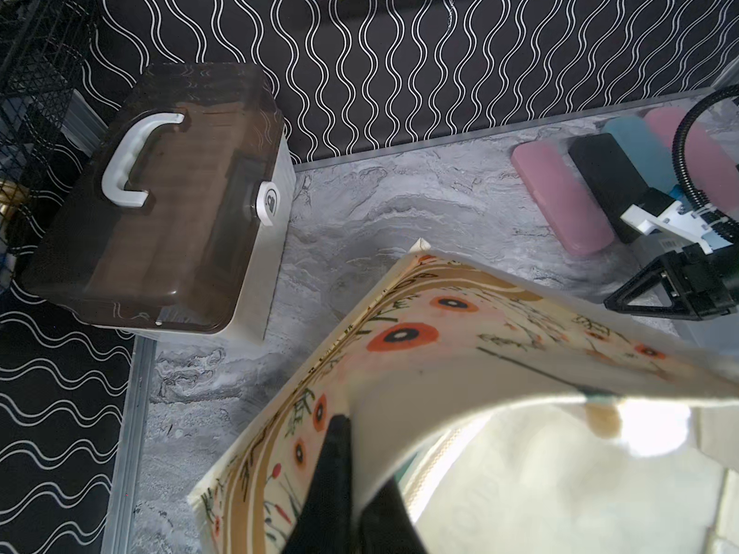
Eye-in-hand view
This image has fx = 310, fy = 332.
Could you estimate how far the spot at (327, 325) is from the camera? Roughly 18.6in
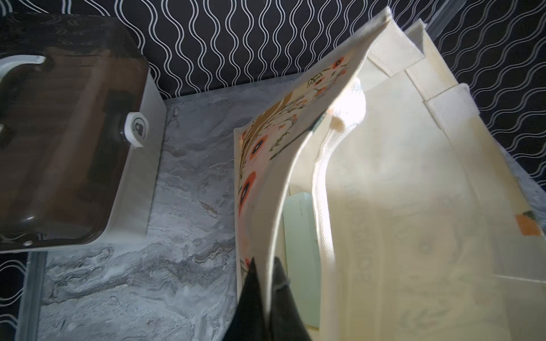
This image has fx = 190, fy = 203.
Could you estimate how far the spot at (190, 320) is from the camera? Roughly 12.8in
